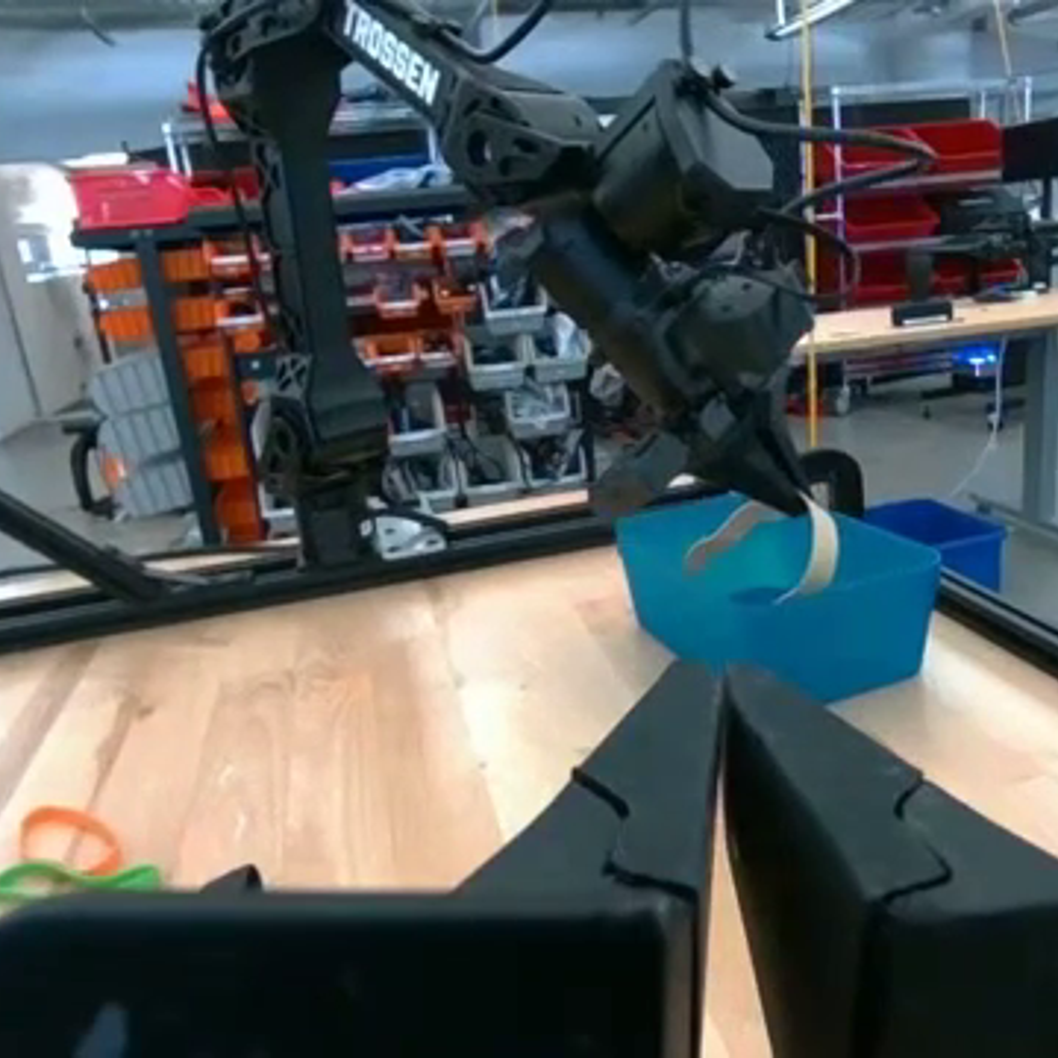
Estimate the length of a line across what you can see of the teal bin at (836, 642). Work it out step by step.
True span ≈ 18.4 cm
Edge pixels: (625, 565), (927, 628)
Span in the image = √((927 − 625)² + (628 − 565)²) = 309 px
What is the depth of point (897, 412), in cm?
460.6
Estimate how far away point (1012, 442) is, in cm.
384.4
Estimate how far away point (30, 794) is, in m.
0.484
